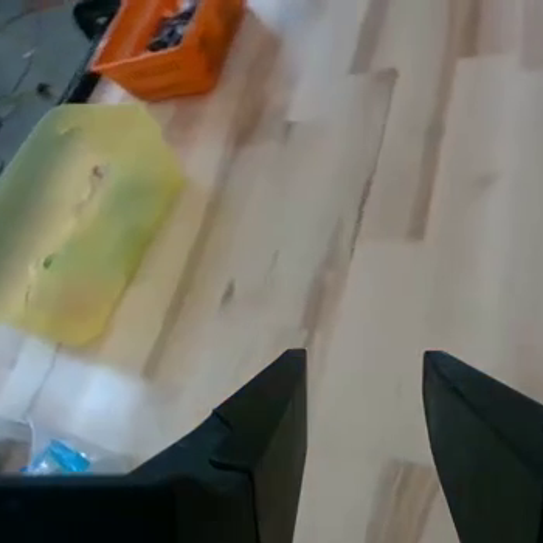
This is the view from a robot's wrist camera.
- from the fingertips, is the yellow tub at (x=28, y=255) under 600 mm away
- Yes.
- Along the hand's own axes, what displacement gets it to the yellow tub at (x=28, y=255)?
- 261 mm left / 67 mm down / 312 mm forward.
